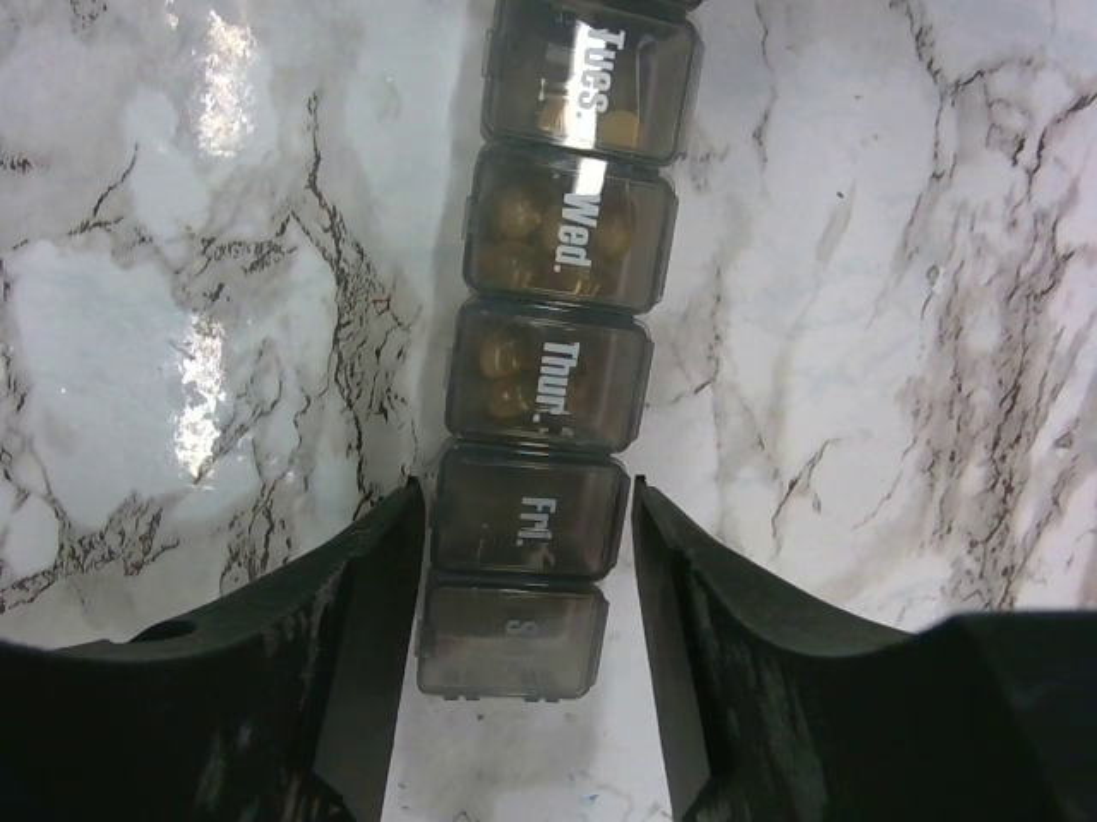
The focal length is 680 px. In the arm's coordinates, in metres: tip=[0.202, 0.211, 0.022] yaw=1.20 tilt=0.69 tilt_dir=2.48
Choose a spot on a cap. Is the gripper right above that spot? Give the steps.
Cap: at (569, 226)
Where the gripper would land: (525, 503)
Offset right in the image ~ 0.008 m
Offset up in the image ~ 0.058 m
Image right, in the arm's axes = (cos(yaw), sin(yaw)) = (cos(1.20), sin(1.20)) = (0.362, 0.932)
Image up, in the arm's axes = (-sin(yaw), cos(yaw)) = (-0.932, 0.362)
Move = offset right * image right + offset up * image up = 0.008 * (0.362, 0.932) + 0.058 * (-0.932, 0.362) = (-0.051, 0.028) m
Goal = tip + move = (0.202, 0.211) + (-0.051, 0.028) = (0.151, 0.239) m
Distance to move = sqrt((-0.051)**2 + 0.028**2) = 0.058 m
Lined up (within 0.02 m)? 0.058 >= 0.02, so no
